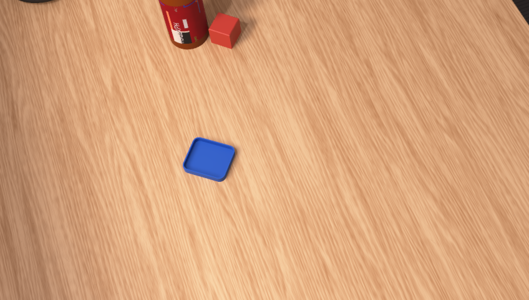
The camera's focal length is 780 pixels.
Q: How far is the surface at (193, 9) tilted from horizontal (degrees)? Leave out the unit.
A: 90
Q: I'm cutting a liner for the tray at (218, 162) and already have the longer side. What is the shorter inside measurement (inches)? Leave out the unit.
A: 2.0
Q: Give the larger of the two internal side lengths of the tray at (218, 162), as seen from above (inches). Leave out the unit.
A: 2.4
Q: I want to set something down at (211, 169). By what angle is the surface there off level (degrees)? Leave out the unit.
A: 0
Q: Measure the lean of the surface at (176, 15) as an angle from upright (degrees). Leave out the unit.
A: 0
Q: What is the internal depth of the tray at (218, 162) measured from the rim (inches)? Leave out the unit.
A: 0.3
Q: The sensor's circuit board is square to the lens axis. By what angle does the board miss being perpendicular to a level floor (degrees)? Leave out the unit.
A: 61
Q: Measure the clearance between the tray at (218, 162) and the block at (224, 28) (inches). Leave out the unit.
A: 6.5
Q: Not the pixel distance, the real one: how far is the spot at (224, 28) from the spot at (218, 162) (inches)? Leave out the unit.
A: 8.4
